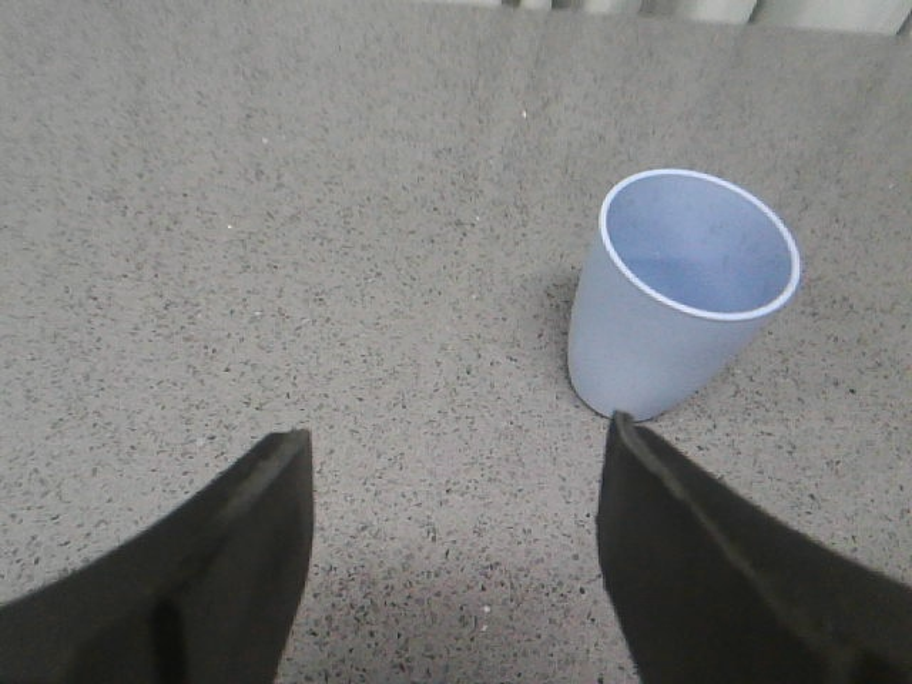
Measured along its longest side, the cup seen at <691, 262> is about 11 centimeters.
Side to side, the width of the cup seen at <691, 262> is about 7 centimeters.
